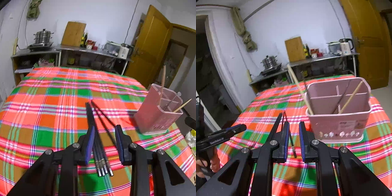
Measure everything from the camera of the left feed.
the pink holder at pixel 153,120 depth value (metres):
0.228
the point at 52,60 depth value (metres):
1.063
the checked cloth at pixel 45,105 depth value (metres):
0.262
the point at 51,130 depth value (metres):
0.205
